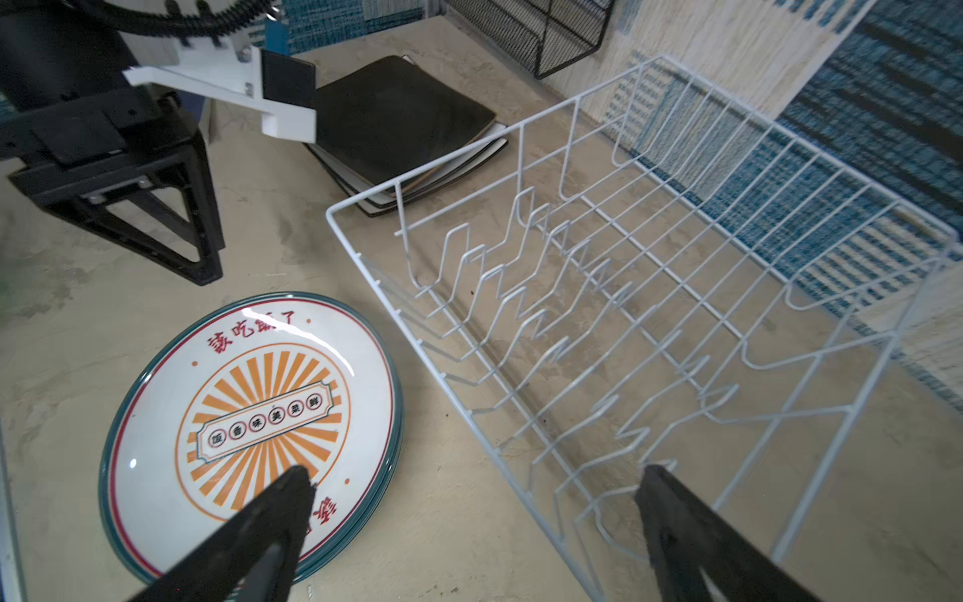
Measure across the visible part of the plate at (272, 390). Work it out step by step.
Physical size ≈ 20.4 cm
Edges: (108, 438), (400, 436)
Apparent size = √((400 − 108)² + (438 − 436)²) = 292 px
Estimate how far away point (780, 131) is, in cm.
38.8
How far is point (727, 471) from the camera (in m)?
0.302
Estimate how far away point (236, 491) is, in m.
0.247
